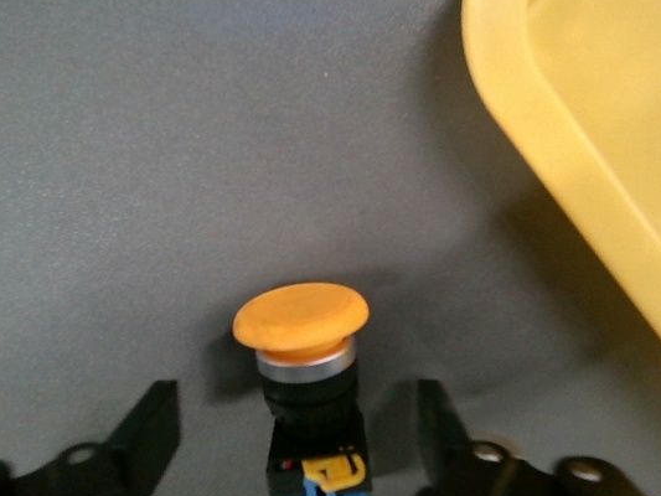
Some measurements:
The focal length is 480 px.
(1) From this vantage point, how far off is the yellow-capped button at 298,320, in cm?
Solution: The camera is 13.0 centimeters from the yellow-capped button at 298,320.
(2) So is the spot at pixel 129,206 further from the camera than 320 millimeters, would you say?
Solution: No.
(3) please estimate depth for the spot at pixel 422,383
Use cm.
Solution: Its depth is about 14.8 centimeters.
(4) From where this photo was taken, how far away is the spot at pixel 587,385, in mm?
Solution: 165 millimeters, roughly.
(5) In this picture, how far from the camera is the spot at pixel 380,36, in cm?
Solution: About 13.8 centimeters from the camera.
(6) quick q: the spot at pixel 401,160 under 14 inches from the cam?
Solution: Yes.
